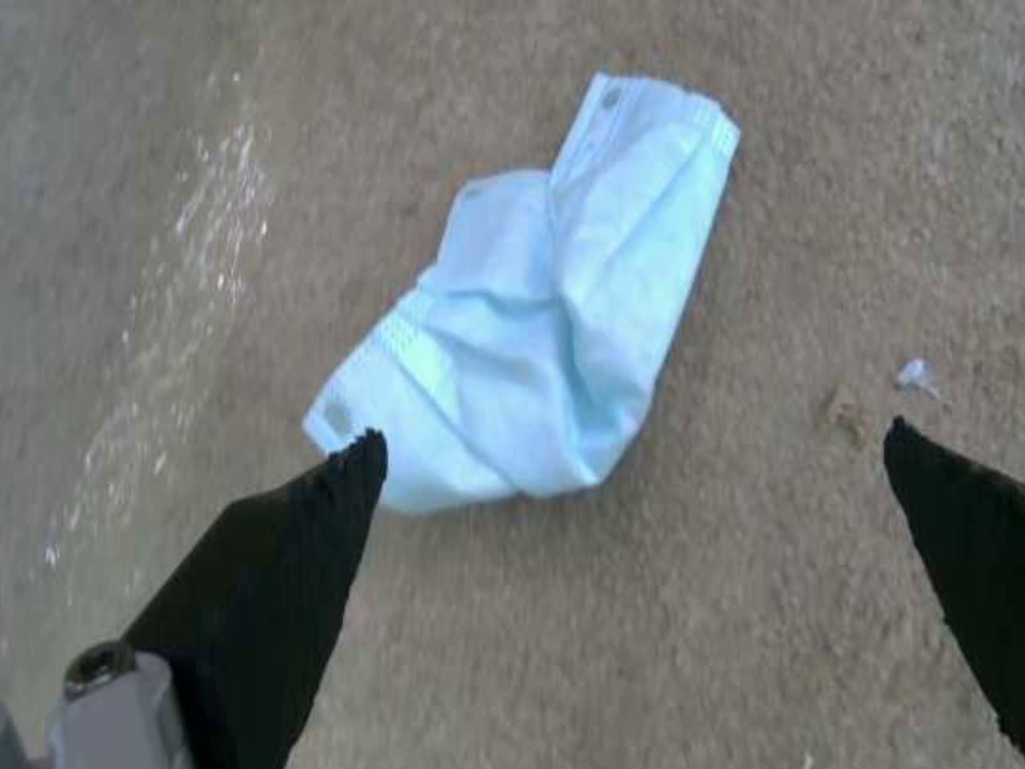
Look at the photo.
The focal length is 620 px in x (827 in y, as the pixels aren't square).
Question: Looking at the mask, how wide is it? Answer in a sentence.
Answer: I'd estimate 78 millimetres.

Question: What depth would a depth sensor at the camera report for the mask? Answer in a sentence.
Answer: The camera is 168 millimetres from the mask.

